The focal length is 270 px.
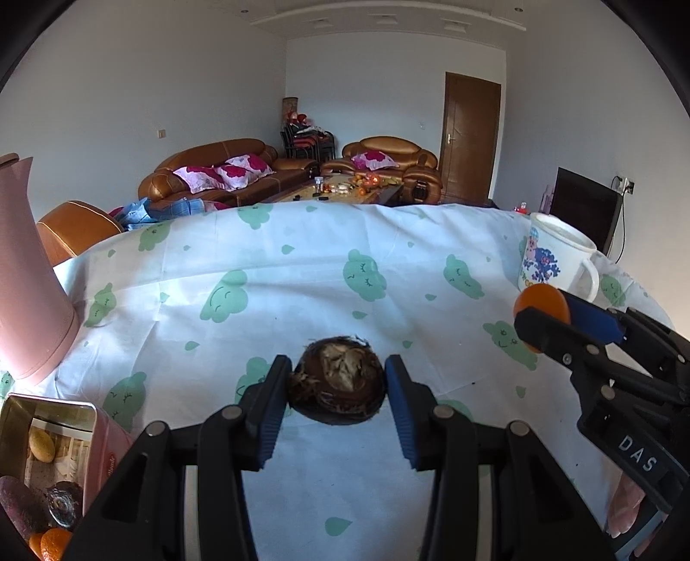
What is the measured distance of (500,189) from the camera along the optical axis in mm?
3196

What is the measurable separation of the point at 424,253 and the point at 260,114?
4.054m

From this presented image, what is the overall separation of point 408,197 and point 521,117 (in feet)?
6.765

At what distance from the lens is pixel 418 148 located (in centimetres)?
319.5

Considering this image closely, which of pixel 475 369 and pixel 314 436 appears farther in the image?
pixel 475 369

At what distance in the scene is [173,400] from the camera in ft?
0.503

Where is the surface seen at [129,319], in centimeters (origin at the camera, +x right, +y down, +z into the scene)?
(-22.2, 2.5, 21.6)

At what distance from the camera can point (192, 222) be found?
0.274 metres

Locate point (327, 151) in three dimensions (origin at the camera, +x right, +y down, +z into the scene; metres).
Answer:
(-0.164, -2.202, 3.630)

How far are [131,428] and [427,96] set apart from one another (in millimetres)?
4436

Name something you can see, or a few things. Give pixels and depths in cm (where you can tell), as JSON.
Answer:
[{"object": "pink tin box", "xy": [52, 436]}, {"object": "orange", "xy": [541, 302], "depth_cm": 11.1}, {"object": "cloud-print tablecloth", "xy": [302, 276], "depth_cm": 27.3}]

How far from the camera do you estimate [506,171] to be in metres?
2.928

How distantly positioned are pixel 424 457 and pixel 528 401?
0.157 meters

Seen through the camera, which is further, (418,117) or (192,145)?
(418,117)

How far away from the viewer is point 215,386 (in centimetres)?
16.9

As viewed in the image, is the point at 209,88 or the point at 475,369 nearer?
the point at 475,369

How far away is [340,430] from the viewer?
0.487ft

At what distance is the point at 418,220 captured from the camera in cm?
31.1
